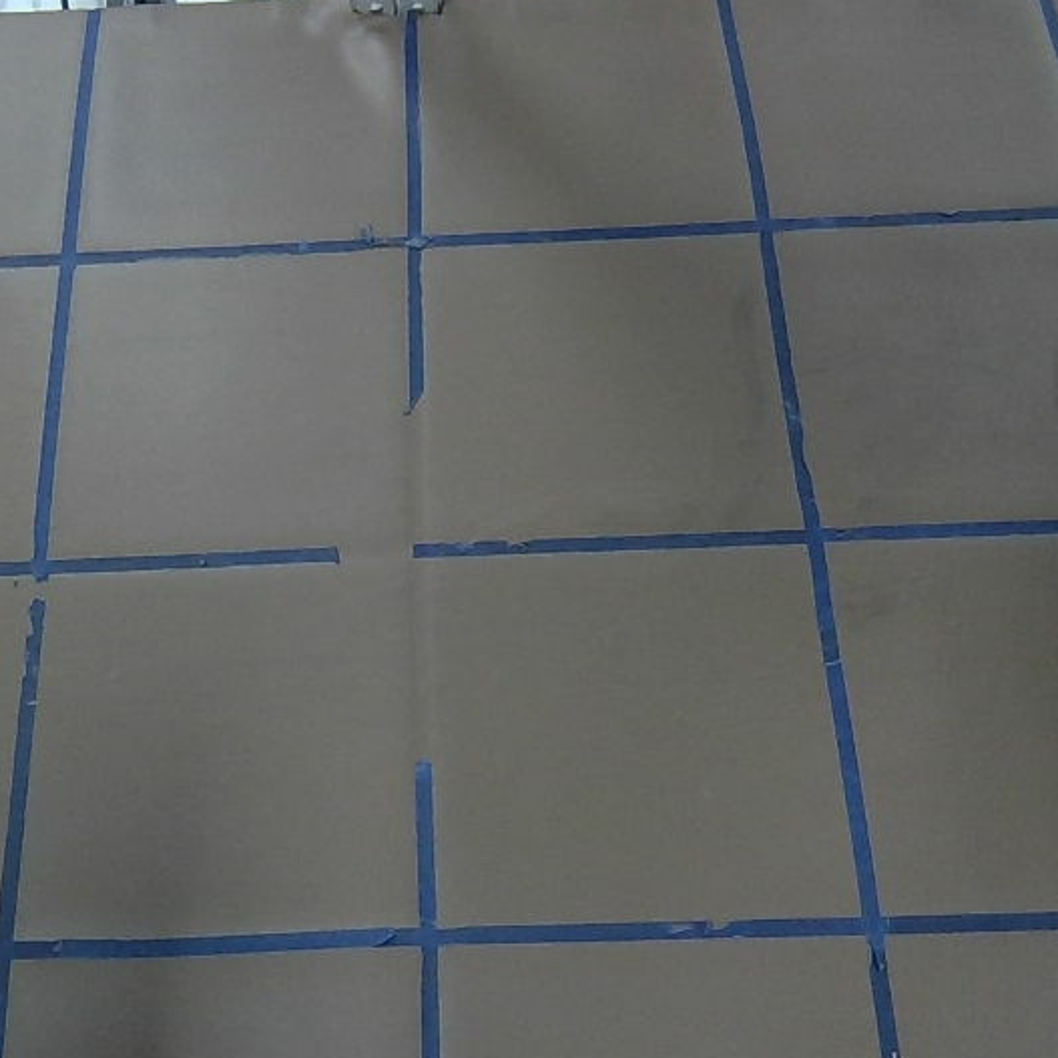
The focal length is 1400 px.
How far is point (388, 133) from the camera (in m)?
1.029
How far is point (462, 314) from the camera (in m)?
0.954
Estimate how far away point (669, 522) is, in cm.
88.1
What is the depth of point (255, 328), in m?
0.958
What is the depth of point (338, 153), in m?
1.024
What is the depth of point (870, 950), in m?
0.771
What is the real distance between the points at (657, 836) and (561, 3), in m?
0.639
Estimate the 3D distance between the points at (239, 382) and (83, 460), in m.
0.116
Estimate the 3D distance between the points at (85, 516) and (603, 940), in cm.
41.7
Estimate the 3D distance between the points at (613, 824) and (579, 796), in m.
0.025
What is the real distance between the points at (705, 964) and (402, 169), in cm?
58.2
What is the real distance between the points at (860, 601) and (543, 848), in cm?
25.1
